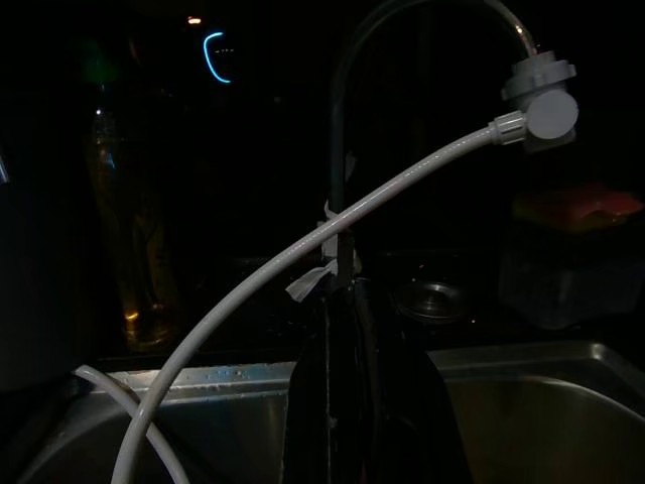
Measured in 3D, the distance from the spot at pixel <32, 234> to the spot at pixel <153, 371> is 16.2 cm.
The distance from the camera to the spot at pixel <562, 197> is 37.6 cm.
The distance from the camera to the spot at pixel <310, 285> exceeds that to the spot at pixel <32, 234> by 6.9 cm.
In camera coordinates, the spot at pixel <368, 293> has a depth of 9.1 cm.
Seen from the camera, the spot at pixel <153, 371> lies at a depth of 38.5 cm.
The distance from the camera to the spot at pixel <150, 363> is 39.1 cm.
